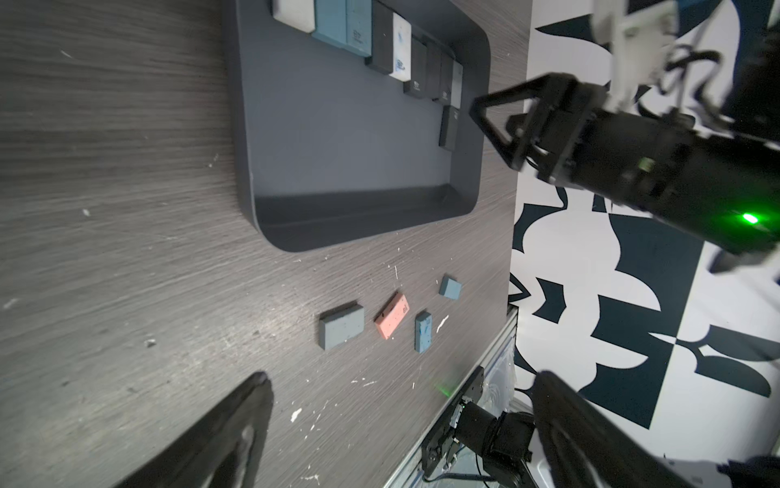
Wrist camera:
How far does the TCP still need to travel forward to reach the level of the pink eraser at [396, 309]? (in centimetres) Answer in JSON.

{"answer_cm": 17.7}

Does the end effector need a leftward or rightward shift to align with the grey eraser at [342, 326]? Answer in JSON.

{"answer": "left"}

Gripper pointing at the pink eraser at [396, 309] with under 5 cm of offset from its axis? Answer in JSON.

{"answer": false}

